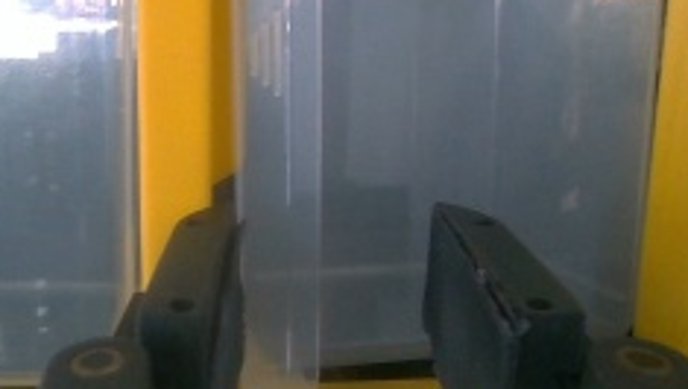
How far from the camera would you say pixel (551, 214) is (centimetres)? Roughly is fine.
11 centimetres, roughly.
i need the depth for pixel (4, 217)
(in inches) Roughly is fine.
Looks like 4 inches.
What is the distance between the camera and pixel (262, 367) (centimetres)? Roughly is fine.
About 11 centimetres from the camera.
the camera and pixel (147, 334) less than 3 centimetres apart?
no
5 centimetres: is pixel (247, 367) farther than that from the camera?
yes
